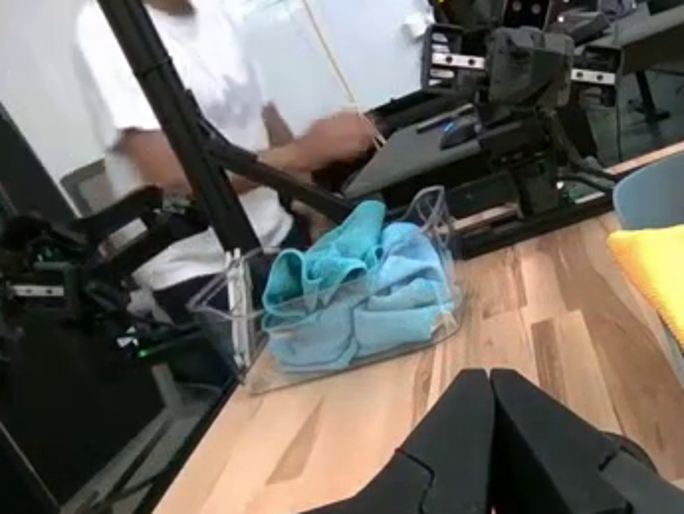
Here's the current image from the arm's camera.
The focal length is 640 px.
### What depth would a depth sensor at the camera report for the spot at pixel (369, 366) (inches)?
24

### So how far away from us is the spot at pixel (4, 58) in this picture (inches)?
126

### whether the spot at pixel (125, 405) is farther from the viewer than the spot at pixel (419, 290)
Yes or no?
Yes

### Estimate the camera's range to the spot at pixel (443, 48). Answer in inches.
22

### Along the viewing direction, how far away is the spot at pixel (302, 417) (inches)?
22

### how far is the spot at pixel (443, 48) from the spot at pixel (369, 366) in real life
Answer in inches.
12

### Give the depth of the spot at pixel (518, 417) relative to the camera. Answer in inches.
3

